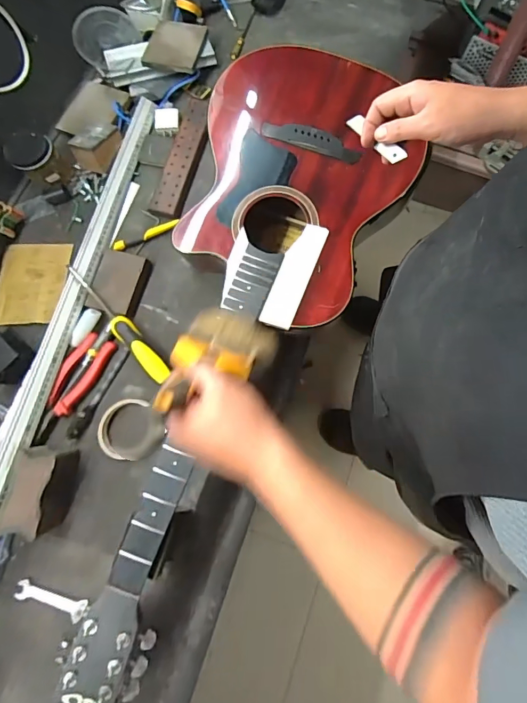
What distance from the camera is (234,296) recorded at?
2.079 feet

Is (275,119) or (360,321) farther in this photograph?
(360,321)

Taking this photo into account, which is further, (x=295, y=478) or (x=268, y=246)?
(x=268, y=246)

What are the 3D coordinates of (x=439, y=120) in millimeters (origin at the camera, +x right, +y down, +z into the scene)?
(181, -239, 377)

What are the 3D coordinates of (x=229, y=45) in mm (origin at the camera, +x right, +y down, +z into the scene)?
(-74, -645, 805)

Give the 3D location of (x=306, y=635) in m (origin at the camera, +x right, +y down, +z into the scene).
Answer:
(0.153, 0.799, 1.448)

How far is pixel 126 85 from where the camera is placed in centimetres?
80.0

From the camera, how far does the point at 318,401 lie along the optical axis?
1.469 meters

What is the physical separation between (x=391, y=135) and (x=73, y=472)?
67.3cm

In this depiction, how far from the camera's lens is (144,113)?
79.3cm

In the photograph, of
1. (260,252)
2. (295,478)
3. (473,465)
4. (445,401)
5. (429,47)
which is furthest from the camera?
(429,47)

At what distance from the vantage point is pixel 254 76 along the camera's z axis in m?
0.655

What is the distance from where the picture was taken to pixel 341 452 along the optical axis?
4.666 feet

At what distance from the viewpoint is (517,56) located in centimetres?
87.9

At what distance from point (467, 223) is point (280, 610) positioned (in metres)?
1.422

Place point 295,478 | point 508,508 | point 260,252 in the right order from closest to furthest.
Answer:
point 508,508 < point 295,478 < point 260,252

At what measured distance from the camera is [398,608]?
1.181 ft

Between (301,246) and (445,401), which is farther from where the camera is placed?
(301,246)

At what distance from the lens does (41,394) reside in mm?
742

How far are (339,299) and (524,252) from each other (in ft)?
1.356

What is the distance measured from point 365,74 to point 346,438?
109.9 cm

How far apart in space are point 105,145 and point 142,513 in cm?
57.7

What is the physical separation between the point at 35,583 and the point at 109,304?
39.6 centimetres
